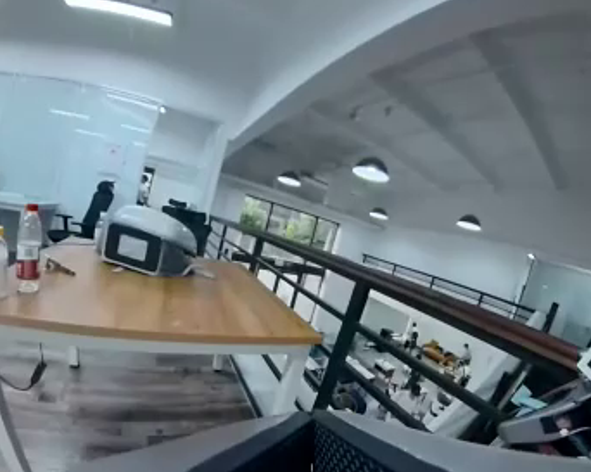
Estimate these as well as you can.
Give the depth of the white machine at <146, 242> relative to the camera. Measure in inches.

roughly 36.8 inches

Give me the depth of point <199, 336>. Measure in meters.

roughly 0.609 meters

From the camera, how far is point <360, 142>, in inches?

roughly 223.4 inches

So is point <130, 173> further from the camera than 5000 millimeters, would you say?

no

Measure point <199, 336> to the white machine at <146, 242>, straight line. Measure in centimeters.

roughly 51.3 centimeters

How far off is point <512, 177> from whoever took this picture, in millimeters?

roughly 4609 millimeters

